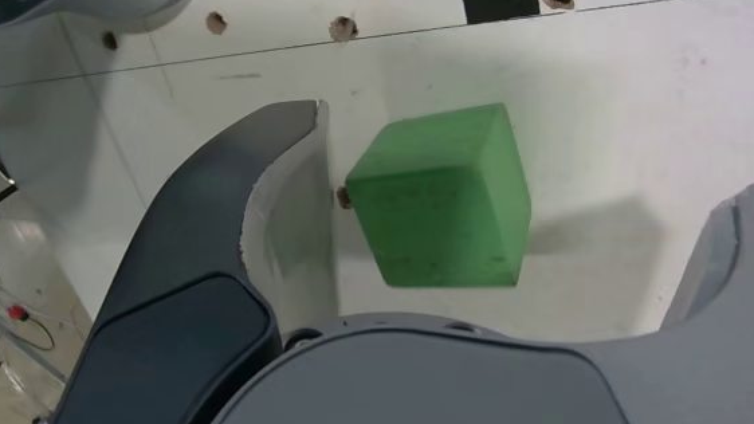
breadth of the green cube near <439, 195>: 0.055 m.
